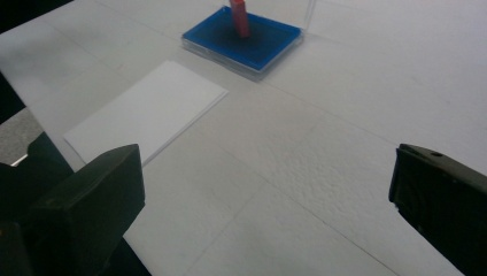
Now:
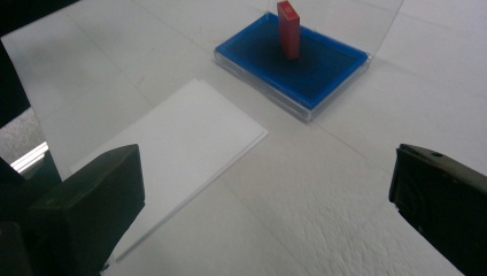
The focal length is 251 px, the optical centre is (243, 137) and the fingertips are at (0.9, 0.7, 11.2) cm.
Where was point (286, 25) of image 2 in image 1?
[235, 9]
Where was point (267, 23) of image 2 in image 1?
[223, 14]
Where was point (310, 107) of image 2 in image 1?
[259, 68]
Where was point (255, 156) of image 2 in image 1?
[219, 108]
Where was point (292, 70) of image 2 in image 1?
[244, 45]
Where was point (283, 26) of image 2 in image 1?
[233, 10]
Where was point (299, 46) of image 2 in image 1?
[248, 27]
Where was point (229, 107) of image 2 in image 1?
[196, 78]
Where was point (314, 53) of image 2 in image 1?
[260, 32]
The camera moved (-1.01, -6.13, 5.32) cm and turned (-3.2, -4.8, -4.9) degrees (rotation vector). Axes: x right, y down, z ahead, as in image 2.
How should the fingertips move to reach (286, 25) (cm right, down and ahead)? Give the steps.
Match in image 1: (235, 9)
Lens distortion: small
Corrected for the turn = (235, 9) rotated by (3.2, 4.8, 4.9) degrees = (268, -9)
Shift in y = -9 − 25 = -34 px
Pixels from centre = -9 − 137 = -146 px
Depth = (focal length × move down − pixels from centre × move ahead) / shift = (251 × (-6.13) − (-146) × 5.32) / (-34) = (-1538.63 − (-776.72)) / (-34) = -761.91 / (-34) = 22.4 cm
Right of the camera = (x − centre x) × depth / focal length = (286 − 243) × 22.4 / 251 = 3.8 cm
Down from the camera = (y − centre y) × depth / focal length = (25 − 137) × 22.4 / 251 = -10.0 cm
Offset = (right, down, depth) − fingertips = (3.8, -10.0, 22.4) − (0.9, 0.7, 11.2) = (2.9, -10.7, 11.2) cm
Between the fingers? no
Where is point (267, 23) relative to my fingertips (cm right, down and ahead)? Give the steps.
Match in image 1: (223, 14)
Lens distortion: small
Corrected for the turn = (223, 14) rotated by (3.2, 4.8, 4.9) degrees = (255, -4)
Shift in y = -4 − 23 = -27 px
Pixels from centre = -4 − 137 = -141 px
Depth = (focal length × move down − pixels from centre × move ahead) / shift = (251 × (-6.13) − (-141) × 5.32) / (-27) = (-1538.63 − (-750.12)) / (-27) = -788.51 / (-27) = 29.2 cm
Right of the camera = (x − centre x) × depth / focal length = (267 − 243) × 29.2 / 251 = 2.8 cm
Down from the camera = (y − centre y) × depth / focal length = (23 − 137) × 29.2 / 251 = -13.3 cm
Offset = (right, down, depth) − fingertips = (2.8, -13.3, 29.2) − (0.9, 0.7, 11.2) = (1.9, -14.0, 18.0) cm
Between the fingers? no
